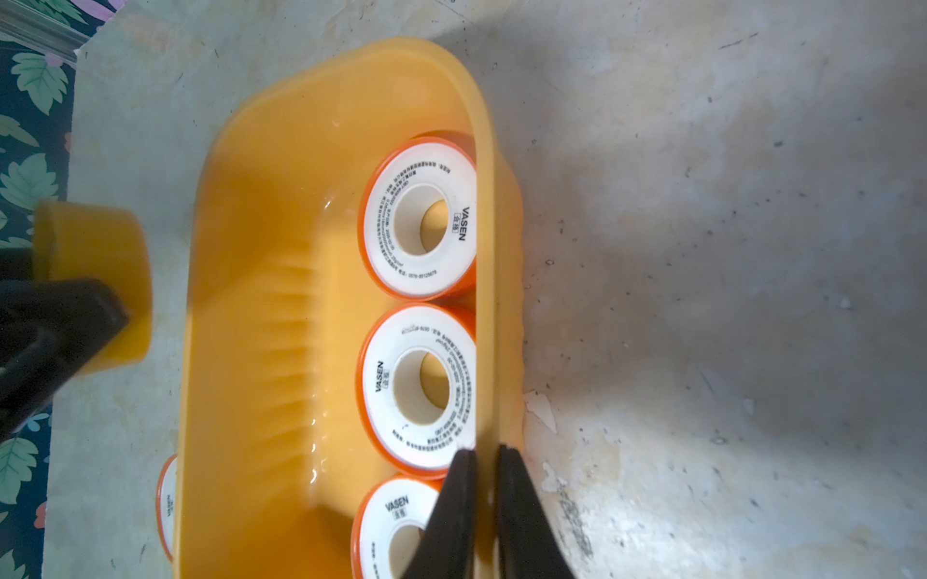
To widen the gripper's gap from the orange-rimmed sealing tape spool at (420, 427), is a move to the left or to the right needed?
right
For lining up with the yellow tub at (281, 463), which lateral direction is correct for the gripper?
left
